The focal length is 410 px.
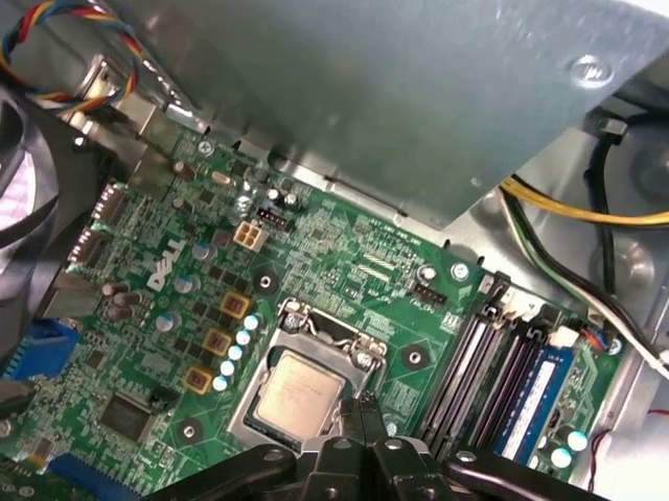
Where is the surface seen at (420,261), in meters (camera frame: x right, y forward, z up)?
(0.040, 0.191, -0.003)

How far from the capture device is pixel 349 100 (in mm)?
113

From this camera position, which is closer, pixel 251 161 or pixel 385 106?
pixel 385 106

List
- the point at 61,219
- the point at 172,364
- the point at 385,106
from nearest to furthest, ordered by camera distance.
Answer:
the point at 385,106 < the point at 61,219 < the point at 172,364

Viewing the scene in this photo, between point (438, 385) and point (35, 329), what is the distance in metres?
0.181

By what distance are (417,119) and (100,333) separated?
0.175m

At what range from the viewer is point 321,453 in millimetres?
103

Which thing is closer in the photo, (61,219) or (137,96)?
(61,219)

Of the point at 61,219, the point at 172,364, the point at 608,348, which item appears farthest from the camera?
the point at 172,364

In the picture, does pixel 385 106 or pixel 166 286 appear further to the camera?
pixel 166 286

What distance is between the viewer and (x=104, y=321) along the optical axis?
0.196m

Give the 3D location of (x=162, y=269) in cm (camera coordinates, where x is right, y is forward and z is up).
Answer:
(-8.2, 19.6, -0.7)

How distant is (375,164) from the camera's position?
0.507 feet

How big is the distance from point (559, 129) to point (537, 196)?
0.090 m

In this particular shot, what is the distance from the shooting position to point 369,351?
0.185 meters

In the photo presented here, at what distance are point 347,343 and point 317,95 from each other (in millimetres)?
109

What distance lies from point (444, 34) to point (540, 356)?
14.4cm

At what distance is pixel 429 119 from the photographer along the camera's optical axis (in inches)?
4.03

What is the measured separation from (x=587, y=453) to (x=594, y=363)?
0.041 m

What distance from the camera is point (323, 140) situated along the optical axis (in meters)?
0.156

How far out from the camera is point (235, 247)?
19.6 centimetres

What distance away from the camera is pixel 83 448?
0.621ft

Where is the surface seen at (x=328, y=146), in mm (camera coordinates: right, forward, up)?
(-2, 160, 42)
